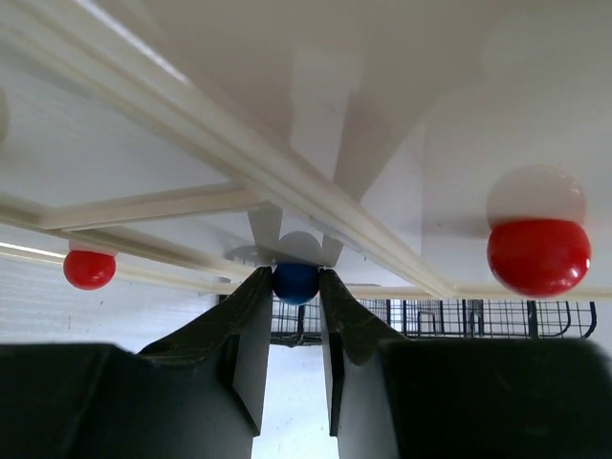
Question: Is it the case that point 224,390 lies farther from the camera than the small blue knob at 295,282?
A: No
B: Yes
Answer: A

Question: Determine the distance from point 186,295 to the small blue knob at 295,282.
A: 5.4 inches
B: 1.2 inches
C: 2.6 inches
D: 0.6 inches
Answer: A

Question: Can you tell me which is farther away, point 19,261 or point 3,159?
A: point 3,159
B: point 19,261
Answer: B

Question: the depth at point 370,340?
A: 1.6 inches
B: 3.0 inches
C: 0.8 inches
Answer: B

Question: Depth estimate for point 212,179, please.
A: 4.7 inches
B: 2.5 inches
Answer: B

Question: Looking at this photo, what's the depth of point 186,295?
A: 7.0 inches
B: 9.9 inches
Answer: B

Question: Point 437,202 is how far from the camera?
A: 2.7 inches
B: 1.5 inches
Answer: A

